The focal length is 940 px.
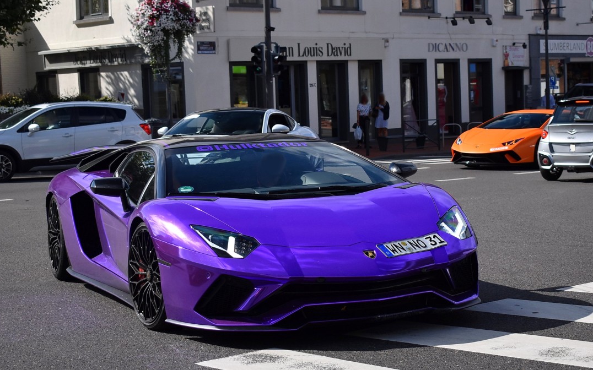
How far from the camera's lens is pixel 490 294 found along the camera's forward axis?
22.6ft

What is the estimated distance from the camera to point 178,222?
18.6ft

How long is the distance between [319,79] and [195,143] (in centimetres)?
2548

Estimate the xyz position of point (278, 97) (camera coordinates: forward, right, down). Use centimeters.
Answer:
(3131, -61, -291)

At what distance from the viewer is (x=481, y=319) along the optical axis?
6.03 meters

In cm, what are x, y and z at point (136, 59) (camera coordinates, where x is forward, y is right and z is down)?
(3084, -524, -412)

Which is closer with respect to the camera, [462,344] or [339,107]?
[462,344]

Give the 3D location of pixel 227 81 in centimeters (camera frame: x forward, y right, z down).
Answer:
(2959, -216, -327)

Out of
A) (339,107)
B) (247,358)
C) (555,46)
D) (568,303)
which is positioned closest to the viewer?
(247,358)

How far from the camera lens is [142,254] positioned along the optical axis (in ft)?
19.8

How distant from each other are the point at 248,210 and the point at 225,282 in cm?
55

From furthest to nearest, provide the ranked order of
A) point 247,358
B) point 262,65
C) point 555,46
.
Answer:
point 555,46 > point 262,65 > point 247,358

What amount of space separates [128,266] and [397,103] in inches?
1110

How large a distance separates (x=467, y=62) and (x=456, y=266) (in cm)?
3115

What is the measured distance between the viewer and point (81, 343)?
18.8 ft

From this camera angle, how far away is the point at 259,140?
6.90 meters

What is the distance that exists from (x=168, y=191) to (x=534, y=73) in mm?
34031

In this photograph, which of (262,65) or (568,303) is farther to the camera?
(262,65)

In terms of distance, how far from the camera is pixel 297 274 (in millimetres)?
5256

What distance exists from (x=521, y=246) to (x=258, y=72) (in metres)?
17.0

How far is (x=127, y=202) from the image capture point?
6701 mm

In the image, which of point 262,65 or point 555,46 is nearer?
point 262,65

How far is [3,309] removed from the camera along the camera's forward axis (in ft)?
22.7
